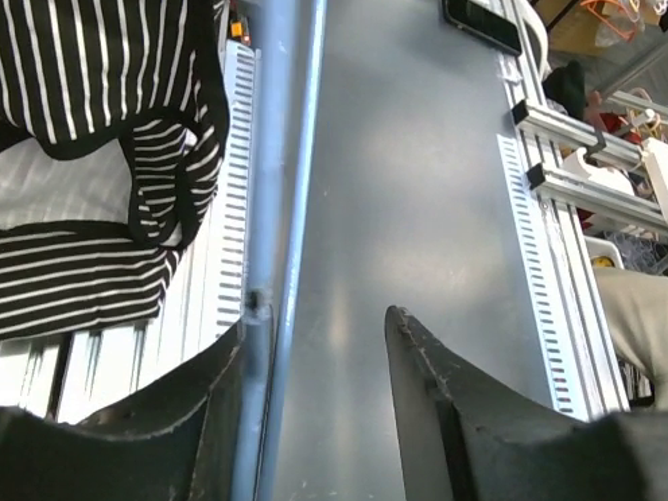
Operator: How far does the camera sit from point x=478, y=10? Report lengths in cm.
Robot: 81.0 centimetres
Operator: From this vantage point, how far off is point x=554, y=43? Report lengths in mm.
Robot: 2533 millimetres
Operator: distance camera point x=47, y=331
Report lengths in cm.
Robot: 35.3 centimetres
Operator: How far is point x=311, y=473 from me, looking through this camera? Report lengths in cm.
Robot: 40.6 centimetres
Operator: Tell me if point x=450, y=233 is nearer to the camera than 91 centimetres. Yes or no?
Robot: Yes
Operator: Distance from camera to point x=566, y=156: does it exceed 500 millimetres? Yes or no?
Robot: Yes
